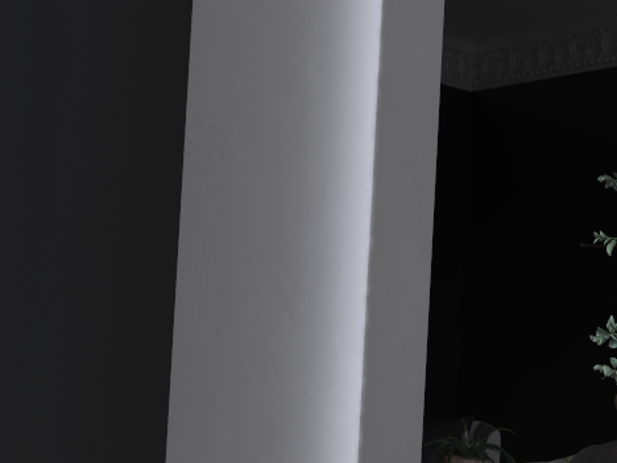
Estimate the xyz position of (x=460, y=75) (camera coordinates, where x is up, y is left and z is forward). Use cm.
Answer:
(132, -130, 995)

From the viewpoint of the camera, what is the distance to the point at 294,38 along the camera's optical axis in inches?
38.7

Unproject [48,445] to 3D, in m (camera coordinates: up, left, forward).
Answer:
(-0.18, 0.22, 1.01)

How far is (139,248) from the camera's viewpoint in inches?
42.1

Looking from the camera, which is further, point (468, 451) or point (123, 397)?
point (468, 451)

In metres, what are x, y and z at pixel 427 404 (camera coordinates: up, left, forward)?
(-1.44, -1.00, 9.67)

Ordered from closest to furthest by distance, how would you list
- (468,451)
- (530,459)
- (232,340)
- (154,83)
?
(232,340) → (154,83) → (468,451) → (530,459)

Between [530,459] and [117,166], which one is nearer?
[117,166]

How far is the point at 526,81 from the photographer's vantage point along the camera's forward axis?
9.58m

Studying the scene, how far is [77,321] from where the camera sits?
1.03 meters

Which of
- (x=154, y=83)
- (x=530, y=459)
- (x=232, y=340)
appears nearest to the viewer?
(x=232, y=340)

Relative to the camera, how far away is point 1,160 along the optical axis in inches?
39.3

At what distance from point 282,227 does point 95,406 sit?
0.78ft

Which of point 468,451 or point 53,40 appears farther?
point 468,451

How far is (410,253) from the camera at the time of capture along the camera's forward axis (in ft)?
2.76

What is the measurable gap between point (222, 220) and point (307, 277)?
14 cm

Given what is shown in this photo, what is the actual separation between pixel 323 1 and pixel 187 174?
0.23m

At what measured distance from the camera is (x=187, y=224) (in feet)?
3.56

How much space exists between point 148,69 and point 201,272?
0.19 m

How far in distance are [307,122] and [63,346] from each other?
0.29m

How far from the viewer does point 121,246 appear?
1060 mm

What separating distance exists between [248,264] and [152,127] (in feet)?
0.57

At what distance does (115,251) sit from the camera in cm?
106
